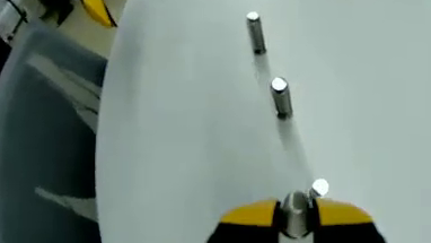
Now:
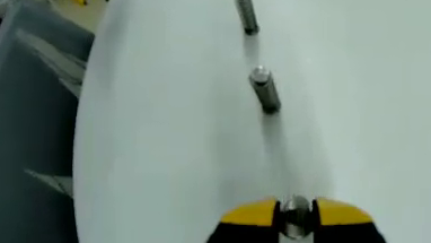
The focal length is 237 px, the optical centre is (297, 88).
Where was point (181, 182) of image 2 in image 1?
[209, 182]
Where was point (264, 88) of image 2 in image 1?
[281, 96]
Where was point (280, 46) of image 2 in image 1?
[285, 62]
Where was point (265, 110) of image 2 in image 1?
[280, 116]
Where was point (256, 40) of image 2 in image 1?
[265, 59]
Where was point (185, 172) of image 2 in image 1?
[213, 173]
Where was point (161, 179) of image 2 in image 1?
[190, 182]
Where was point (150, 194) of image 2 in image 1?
[180, 197]
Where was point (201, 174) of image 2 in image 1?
[227, 173]
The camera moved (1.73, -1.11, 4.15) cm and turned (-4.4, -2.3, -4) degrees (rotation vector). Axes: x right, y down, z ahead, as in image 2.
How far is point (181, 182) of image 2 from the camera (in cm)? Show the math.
Match in image 1: (209, 182)
Lens distortion: too large to triangulate
Estimated depth ≈ 17.5 cm
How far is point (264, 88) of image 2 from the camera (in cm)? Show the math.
Match in image 1: (281, 96)
Lens distortion: small
Without the rotation = (281, 96) rotated by (4.4, 2.3, 4) degrees = (291, 77)
Shift in x = 291 − 264 = 27 px
Pixels from centre = 291 − 297 = -6 px
Depth = (focal length × move right − pixels from centre × move ahead) / shift = (237 × 1.73 − (-6) × 4.15) / 27 = (410.01 − (-24.9)) / 27 = 434.91 / 27 = 16.1 cm
